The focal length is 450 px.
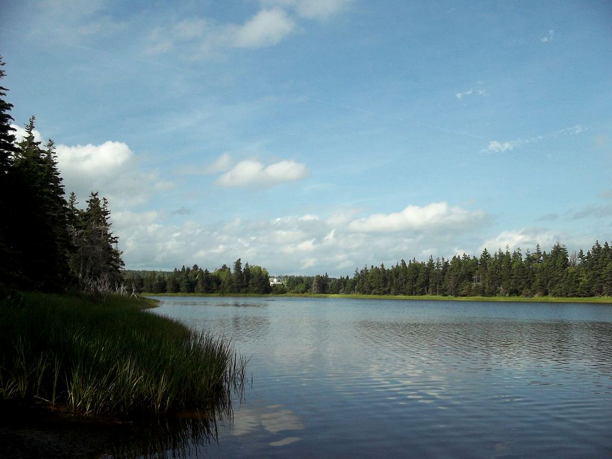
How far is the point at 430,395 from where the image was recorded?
58.9ft

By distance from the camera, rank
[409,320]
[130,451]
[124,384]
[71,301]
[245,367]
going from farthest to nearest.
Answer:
[409,320]
[71,301]
[245,367]
[124,384]
[130,451]

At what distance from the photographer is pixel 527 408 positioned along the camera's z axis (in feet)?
53.2

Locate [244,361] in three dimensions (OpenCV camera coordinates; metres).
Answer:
(-3.46, 7.41, 25.05)

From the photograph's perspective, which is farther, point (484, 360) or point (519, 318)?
point (519, 318)

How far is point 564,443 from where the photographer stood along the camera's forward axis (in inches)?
492

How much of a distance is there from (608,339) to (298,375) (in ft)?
100

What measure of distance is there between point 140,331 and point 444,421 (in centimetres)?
1399

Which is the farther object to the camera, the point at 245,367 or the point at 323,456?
the point at 245,367

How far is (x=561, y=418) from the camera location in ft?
49.0

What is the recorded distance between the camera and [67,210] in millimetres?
49906

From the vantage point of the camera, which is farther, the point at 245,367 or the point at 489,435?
the point at 245,367

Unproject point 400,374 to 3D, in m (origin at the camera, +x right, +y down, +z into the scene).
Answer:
(4.66, 7.17, 22.00)

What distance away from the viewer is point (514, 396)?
59.1ft

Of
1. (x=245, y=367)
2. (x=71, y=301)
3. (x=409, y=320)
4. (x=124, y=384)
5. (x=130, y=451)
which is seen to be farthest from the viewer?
(x=409, y=320)

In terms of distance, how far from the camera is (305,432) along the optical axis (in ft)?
42.0

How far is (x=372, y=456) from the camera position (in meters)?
11.1

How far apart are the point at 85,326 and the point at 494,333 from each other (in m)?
36.2

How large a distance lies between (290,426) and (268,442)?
5.63 feet

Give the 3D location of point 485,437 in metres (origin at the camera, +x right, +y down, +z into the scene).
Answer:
(5.17, 5.99, 12.84)

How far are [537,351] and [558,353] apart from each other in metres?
1.31

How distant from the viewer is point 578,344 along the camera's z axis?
113 ft

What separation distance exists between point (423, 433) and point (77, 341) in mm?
11219
